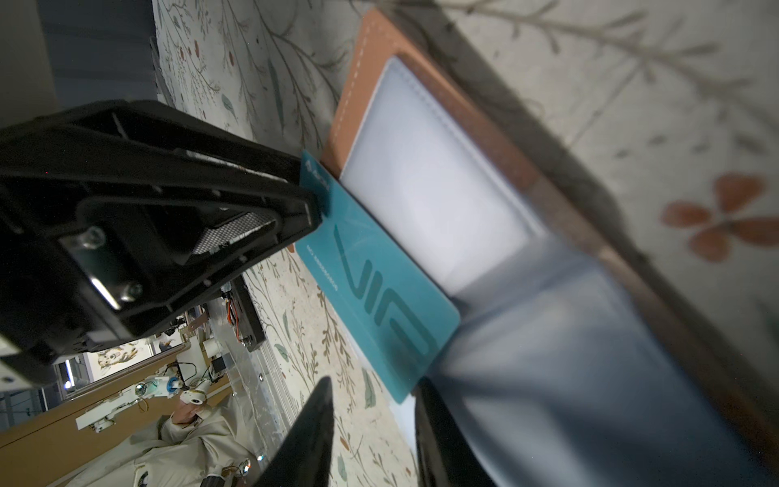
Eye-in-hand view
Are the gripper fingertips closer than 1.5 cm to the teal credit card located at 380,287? no
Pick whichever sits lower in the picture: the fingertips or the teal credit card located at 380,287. the fingertips
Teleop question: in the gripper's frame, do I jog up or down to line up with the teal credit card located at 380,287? up
